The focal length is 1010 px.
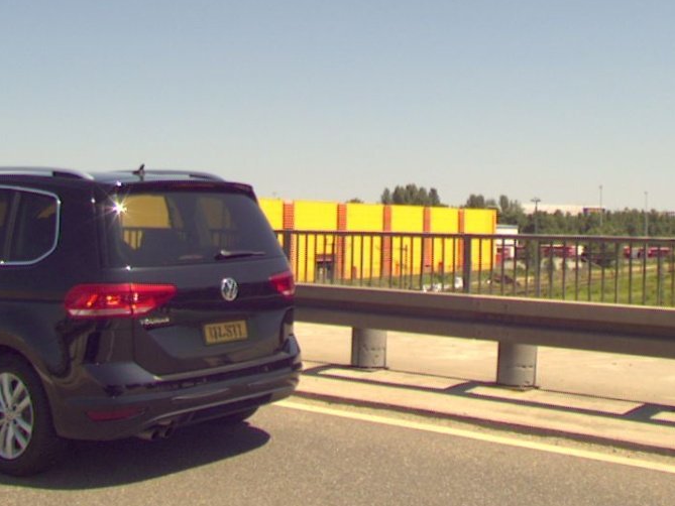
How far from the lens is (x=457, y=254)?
10.6 meters

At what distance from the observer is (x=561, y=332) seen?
676cm

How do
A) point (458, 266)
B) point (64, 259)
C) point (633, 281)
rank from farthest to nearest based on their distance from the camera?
point (458, 266) → point (633, 281) → point (64, 259)

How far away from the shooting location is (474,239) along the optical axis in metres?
10.5

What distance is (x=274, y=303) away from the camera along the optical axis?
15.8 feet

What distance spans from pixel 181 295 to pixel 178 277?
0.09m

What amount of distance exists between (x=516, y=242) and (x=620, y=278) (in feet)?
3.71

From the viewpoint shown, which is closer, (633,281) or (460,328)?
(460,328)

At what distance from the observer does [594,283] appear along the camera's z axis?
9.73 metres

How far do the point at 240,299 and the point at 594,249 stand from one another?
5868 mm

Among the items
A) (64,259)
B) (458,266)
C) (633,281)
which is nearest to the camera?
(64,259)

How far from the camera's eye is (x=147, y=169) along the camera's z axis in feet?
16.7

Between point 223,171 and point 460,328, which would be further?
point 460,328

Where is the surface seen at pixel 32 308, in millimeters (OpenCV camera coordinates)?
(-1515, 269, 5014)

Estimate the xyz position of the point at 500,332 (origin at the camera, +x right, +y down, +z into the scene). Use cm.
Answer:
(111, 52, 693)

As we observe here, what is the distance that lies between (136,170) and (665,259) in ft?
19.0

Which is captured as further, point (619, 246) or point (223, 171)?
point (619, 246)

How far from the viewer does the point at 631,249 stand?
30.6 feet

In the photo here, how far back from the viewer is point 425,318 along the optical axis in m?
7.20

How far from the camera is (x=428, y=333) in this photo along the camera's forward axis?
7.29m

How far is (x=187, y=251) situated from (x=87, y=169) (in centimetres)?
93

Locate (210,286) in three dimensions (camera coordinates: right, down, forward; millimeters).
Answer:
(-586, 149, 4661)

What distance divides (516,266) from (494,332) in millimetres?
3256
